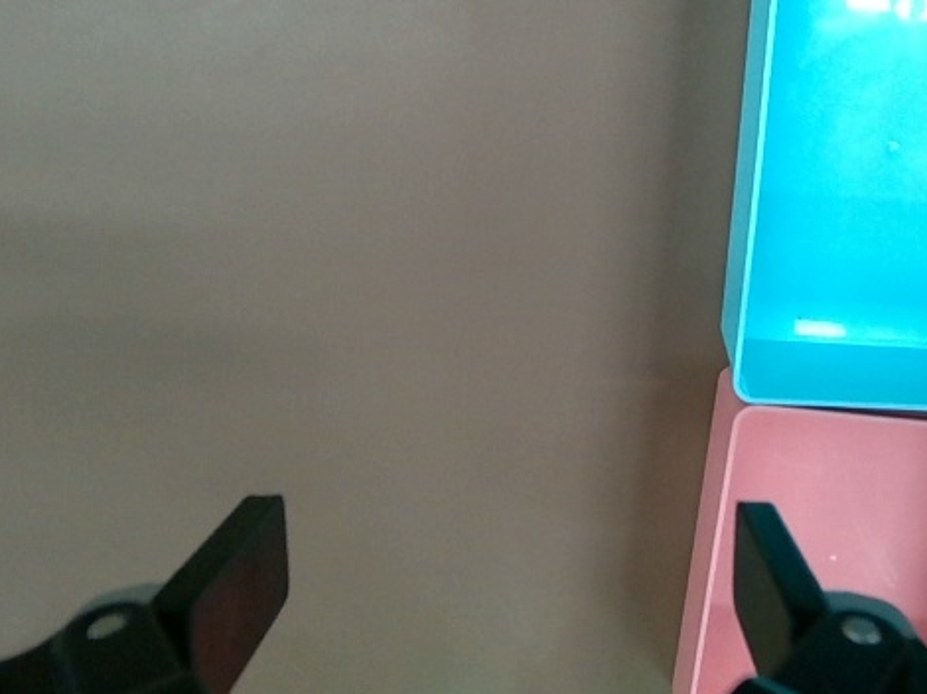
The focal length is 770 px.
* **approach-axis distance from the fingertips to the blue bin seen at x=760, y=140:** 12.0 inches
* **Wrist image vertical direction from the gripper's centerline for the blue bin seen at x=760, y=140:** Up
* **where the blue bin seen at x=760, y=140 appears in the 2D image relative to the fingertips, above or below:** Above
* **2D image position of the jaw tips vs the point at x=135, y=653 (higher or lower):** Higher
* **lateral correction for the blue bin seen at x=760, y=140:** Right
